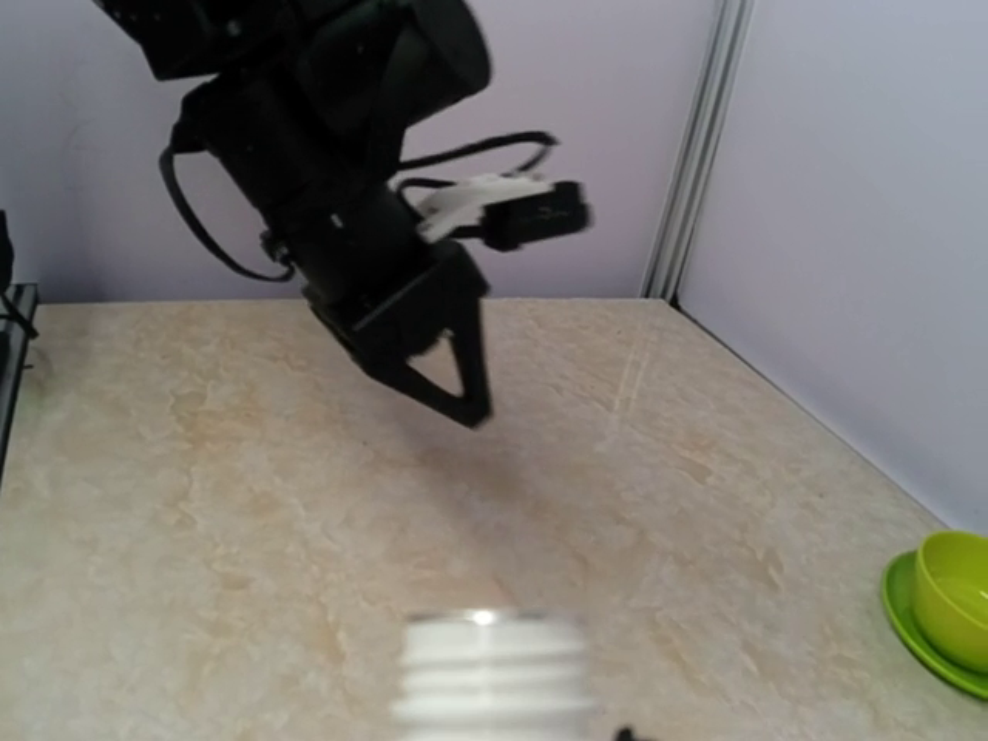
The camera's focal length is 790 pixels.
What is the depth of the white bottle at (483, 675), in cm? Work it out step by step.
Actual span ≈ 2.1 cm
Edges: (403, 675), (584, 675)
Span in the image = 584 - 403 = 181 px
Depth = focal length · actual span / span in the image = 790 · 2.1 / 181 = 9.2 cm
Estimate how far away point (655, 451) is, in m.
0.641
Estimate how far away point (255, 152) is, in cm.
31.1
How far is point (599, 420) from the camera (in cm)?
67.1
